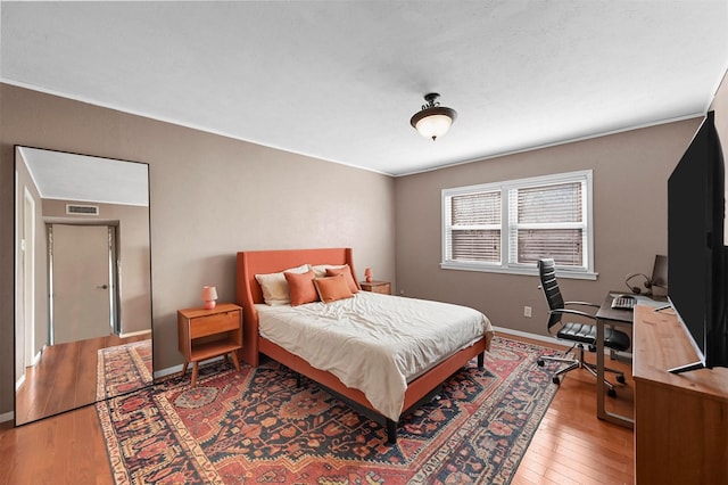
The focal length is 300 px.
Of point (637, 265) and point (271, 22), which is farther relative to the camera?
point (637, 265)

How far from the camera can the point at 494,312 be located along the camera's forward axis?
430 cm

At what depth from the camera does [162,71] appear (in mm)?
2146

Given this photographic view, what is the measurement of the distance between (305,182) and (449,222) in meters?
2.42

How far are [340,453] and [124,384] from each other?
2.17 metres

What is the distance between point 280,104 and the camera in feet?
8.80

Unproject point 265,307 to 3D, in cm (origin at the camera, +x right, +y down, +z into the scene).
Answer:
(-107, 71, 323)

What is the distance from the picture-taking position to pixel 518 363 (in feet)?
10.4

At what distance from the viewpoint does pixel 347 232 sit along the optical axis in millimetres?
4809

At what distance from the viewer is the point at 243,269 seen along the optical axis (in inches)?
131

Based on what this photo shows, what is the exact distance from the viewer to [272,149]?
3.84m

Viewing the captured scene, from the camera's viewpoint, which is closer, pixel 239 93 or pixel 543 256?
pixel 239 93

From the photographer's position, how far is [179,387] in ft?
9.01

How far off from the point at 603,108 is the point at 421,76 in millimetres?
1924

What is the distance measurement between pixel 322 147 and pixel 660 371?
3.71 meters

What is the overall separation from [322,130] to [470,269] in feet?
9.74

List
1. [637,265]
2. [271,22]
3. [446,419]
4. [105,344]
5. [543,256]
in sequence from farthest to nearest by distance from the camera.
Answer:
[543,256] > [637,265] > [105,344] > [446,419] > [271,22]

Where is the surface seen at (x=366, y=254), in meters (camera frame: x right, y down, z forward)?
(0.05, 0.21, 5.11)

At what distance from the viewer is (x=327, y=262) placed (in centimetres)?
432

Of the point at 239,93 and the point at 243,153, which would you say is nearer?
the point at 239,93

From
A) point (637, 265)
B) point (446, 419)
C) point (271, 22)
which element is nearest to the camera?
point (271, 22)

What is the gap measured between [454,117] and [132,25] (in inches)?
86.1

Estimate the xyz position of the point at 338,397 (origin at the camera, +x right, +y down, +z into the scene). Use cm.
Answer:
(-21, 125, 238)
